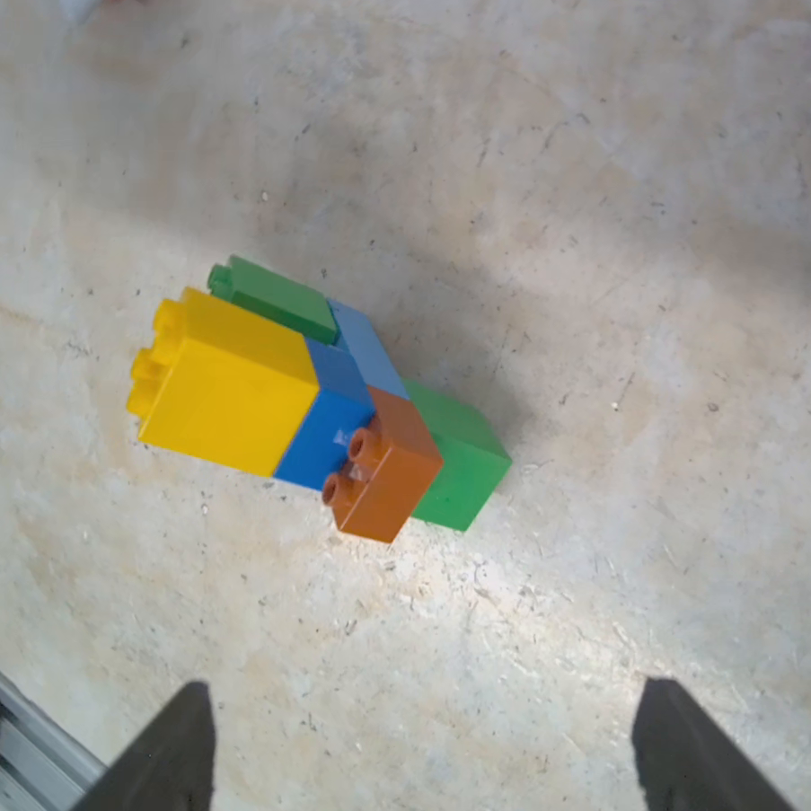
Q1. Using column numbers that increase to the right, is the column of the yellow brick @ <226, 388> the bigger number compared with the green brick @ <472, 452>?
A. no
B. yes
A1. A

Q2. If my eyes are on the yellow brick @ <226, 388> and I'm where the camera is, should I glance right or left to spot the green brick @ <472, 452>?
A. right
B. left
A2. A

